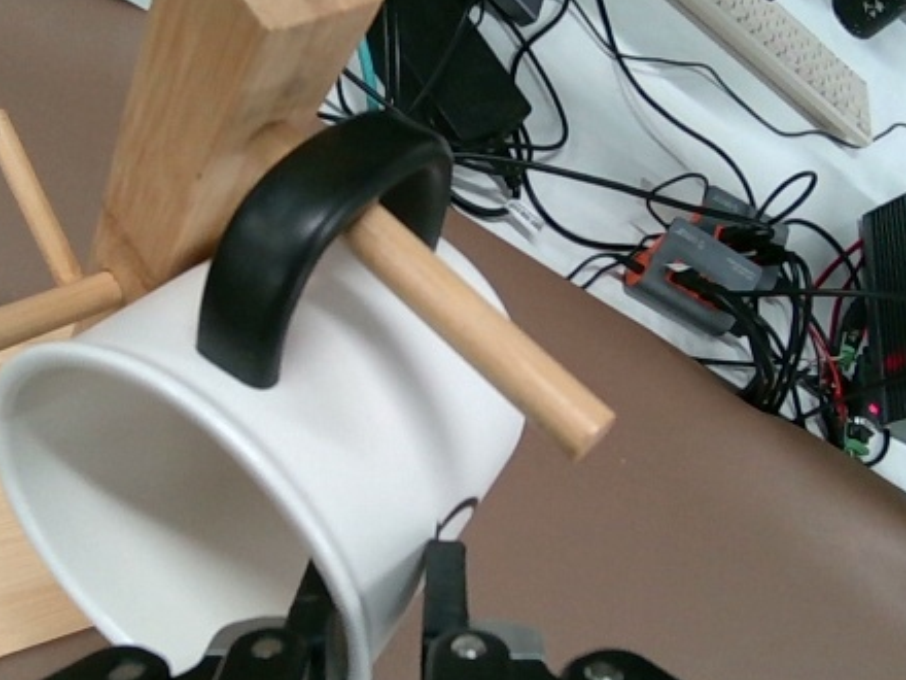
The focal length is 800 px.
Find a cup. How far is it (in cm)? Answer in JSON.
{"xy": [176, 491], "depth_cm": 21.5}
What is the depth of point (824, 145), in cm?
86.3
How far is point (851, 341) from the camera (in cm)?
73.3
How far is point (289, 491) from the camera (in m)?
0.131
